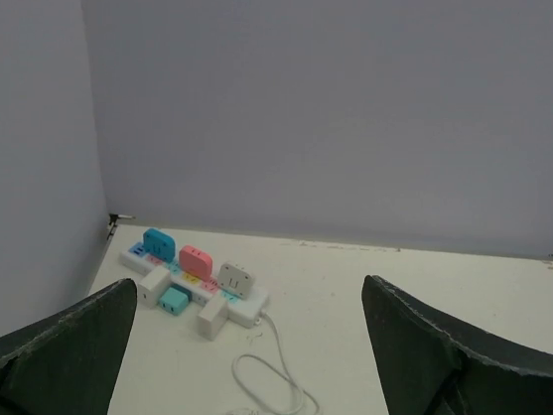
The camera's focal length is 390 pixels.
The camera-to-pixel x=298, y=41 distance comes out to 682 mm.
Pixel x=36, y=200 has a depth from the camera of 555 mm.
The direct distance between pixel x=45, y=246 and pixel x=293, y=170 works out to 486 mm.
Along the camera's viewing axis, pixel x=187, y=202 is 877 mm out.
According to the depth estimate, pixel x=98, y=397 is 111 mm from the camera.
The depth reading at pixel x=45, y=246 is 592 mm.
